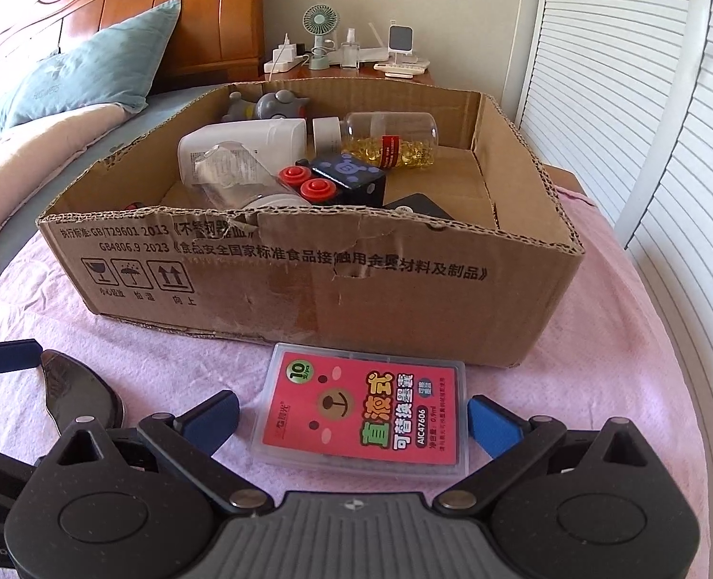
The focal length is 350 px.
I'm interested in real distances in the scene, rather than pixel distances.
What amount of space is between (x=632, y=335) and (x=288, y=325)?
0.208m

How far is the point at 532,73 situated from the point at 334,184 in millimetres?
1125

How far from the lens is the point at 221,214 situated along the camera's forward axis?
11.7 cm

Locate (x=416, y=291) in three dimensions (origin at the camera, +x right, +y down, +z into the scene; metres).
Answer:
(0.022, 0.001, 0.128)

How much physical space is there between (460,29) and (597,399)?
1204 mm

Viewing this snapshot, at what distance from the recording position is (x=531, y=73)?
0.898m

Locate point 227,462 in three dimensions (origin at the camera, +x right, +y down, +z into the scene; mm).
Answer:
(-54, 72, 129)

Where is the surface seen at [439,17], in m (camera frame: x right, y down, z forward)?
(0.267, -0.889, 0.879)

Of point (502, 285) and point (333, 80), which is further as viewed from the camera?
point (333, 80)

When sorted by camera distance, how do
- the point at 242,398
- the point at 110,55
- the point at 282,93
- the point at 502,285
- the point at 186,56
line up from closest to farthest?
the point at 502,285 < the point at 242,398 < the point at 282,93 < the point at 110,55 < the point at 186,56

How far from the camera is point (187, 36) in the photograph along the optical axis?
31.37 inches

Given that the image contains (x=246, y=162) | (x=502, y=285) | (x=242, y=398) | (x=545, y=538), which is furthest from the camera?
(x=246, y=162)

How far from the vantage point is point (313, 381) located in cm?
14.8

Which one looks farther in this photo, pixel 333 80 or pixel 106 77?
pixel 106 77

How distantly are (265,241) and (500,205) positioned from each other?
0.536ft

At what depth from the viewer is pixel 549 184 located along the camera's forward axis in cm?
14.4

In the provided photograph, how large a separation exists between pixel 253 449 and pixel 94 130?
88.2 cm

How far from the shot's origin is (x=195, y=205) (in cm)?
22.9

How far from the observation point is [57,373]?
0.449 feet

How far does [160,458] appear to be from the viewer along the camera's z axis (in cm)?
6.6

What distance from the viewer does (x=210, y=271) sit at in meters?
0.136

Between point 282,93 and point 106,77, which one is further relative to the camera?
point 106,77

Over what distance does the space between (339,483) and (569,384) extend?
126 millimetres
